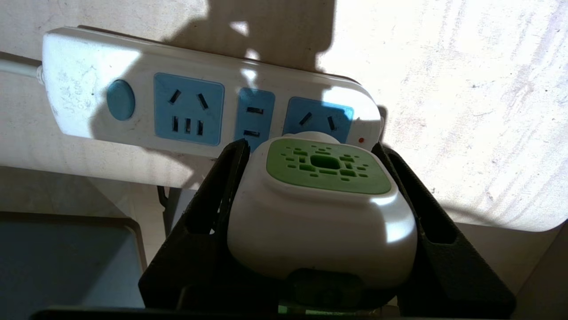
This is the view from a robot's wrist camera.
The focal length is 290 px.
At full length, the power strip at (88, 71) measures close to 158 mm.
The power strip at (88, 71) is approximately 48 mm in width.
